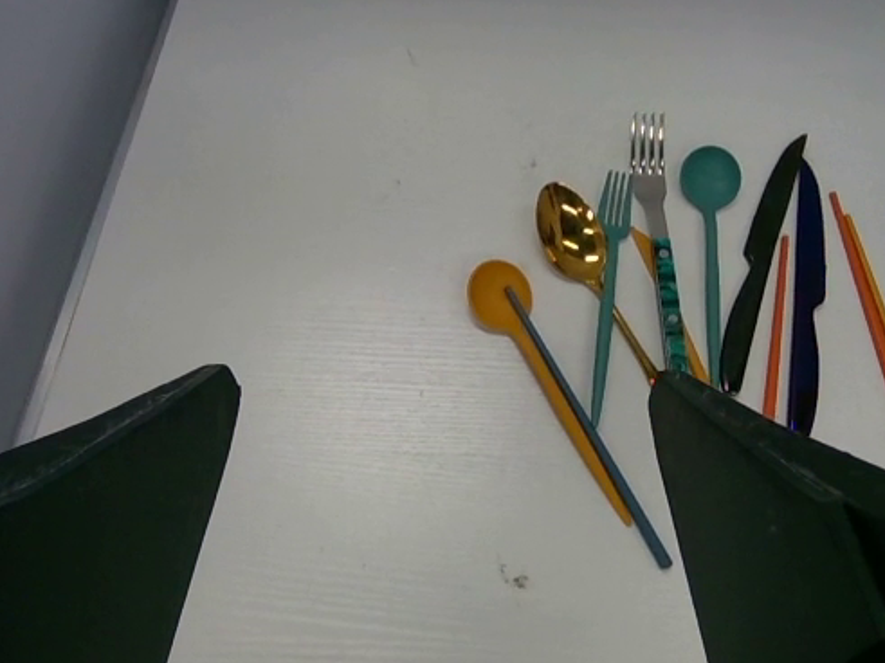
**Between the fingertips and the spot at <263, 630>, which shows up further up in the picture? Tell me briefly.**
The fingertips are further up in the picture.

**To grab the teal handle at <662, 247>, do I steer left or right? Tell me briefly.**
Right!

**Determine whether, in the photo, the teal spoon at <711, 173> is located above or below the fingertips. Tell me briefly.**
The teal spoon at <711, 173> appears above the fingertips in the photo.

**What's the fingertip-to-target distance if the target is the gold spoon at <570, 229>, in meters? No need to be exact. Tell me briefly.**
My estimate: 0.31m.

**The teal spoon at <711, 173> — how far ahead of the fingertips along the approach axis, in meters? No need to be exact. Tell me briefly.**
Estimated 0.29m.

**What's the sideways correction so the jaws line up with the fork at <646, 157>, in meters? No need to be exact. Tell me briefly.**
Estimate: 0.13m right.

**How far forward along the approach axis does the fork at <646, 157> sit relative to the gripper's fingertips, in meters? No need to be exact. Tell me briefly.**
Roughly 0.32m ahead of the tips.

